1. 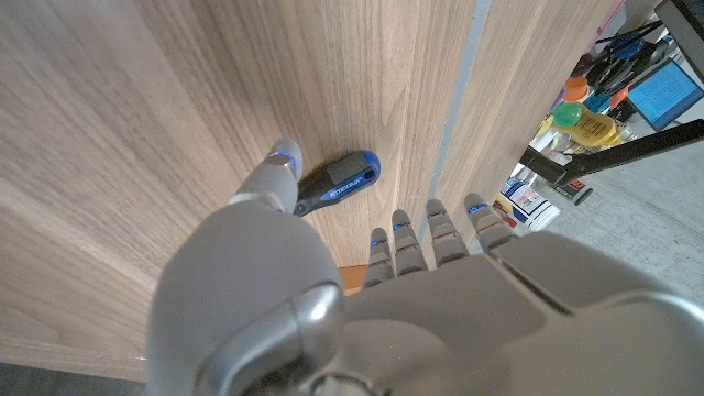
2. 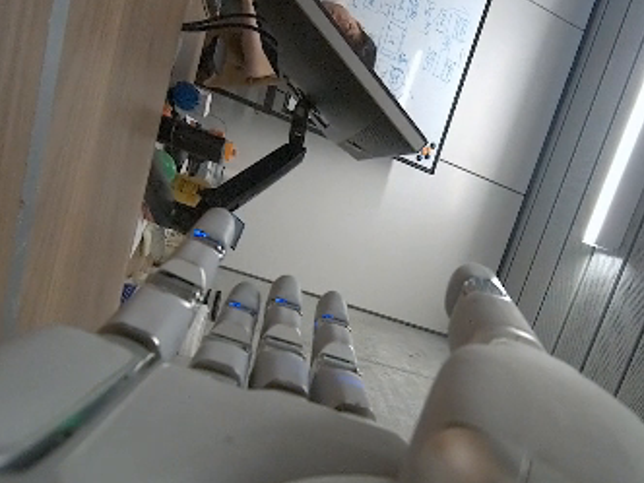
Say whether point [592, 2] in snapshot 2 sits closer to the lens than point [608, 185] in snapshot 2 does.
Nope

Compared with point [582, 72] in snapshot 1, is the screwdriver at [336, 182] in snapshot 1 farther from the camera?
Nope

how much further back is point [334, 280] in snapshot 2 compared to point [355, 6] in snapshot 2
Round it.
Depth difference is 34 cm.

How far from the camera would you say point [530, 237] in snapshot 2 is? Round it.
Roughly 223 cm.

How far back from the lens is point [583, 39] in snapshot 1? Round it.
The depth is 34 cm.

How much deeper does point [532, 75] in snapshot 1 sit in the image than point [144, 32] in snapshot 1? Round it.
It's 21 cm farther away.

